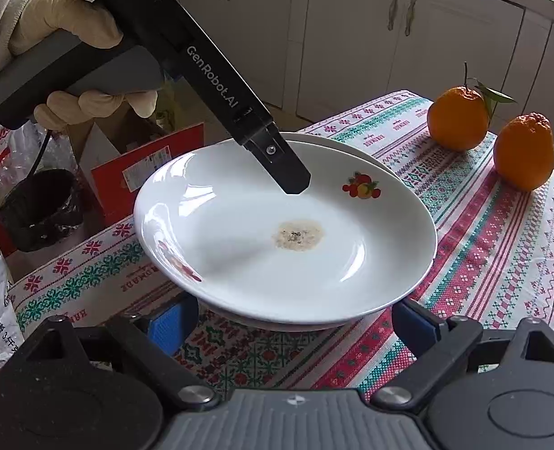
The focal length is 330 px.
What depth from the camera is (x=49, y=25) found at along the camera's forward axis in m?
0.133

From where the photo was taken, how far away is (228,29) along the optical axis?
1.373m

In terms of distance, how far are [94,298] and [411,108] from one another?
0.466 m

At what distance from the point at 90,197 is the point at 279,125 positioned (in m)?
0.944

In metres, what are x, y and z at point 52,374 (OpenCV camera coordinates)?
(-0.049, 0.032, 0.055)

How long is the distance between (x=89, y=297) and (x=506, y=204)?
0.400m

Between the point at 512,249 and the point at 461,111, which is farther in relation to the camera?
the point at 461,111

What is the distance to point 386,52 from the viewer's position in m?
0.978

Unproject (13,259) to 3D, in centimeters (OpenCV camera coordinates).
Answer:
(-72.4, 9.7, 70.5)

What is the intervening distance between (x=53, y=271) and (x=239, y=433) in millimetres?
234

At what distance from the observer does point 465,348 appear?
0.069m

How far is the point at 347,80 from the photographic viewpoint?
1.144m

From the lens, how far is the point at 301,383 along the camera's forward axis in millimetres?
175

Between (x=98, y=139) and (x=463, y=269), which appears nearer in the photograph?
(x=463, y=269)

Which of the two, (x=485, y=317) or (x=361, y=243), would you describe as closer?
(x=361, y=243)

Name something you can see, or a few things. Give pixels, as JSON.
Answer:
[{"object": "brown stain", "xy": [297, 235]}]

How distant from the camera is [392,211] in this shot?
0.191 meters

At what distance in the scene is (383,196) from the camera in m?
0.199
